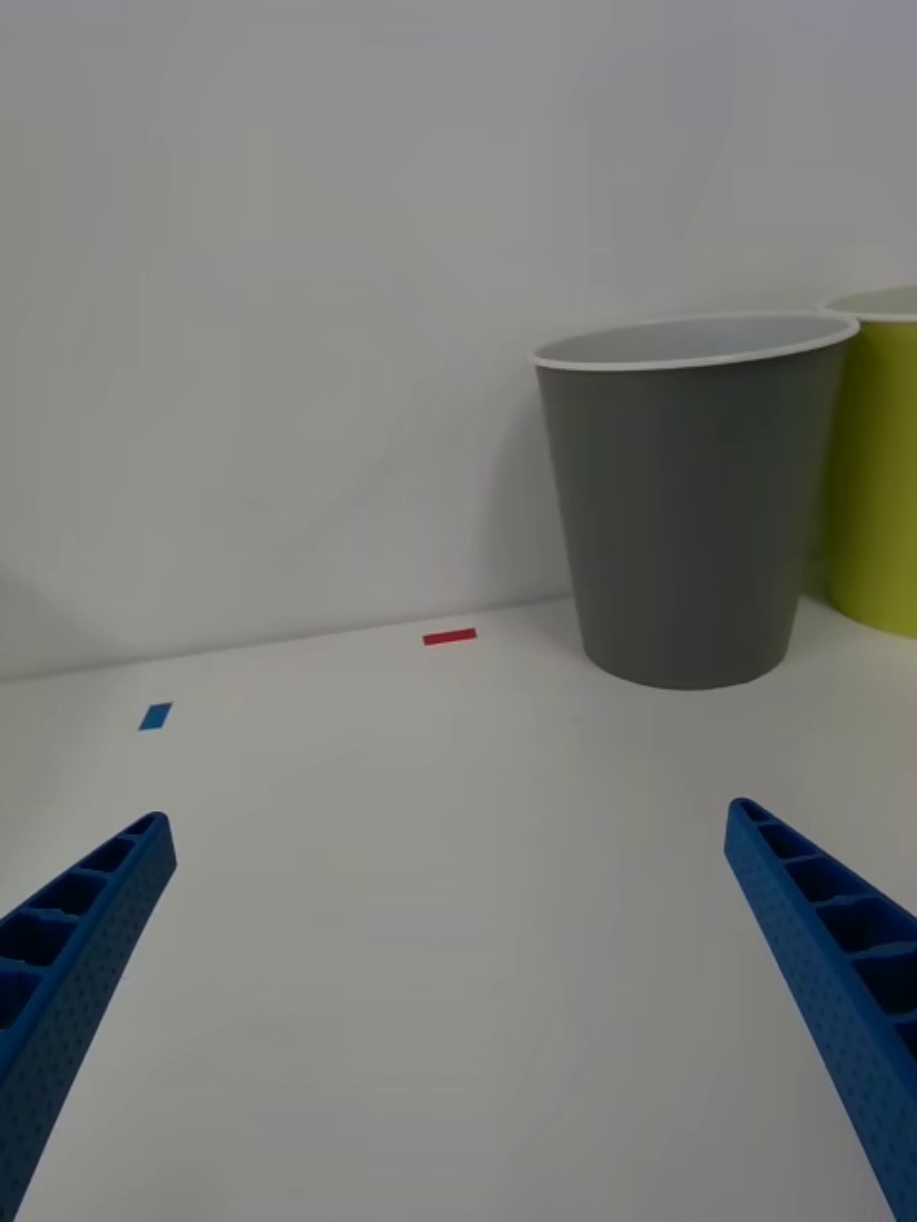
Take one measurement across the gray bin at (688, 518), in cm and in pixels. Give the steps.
Physical size ≈ 27.6 cm
Edge pixels: (692, 319), (735, 684)
Size in the image = √((735 − 692)² + (684 − 319)²) = 368 px
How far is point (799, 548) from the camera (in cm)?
49.1
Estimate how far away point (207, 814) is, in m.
0.454
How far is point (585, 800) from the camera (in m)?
0.431
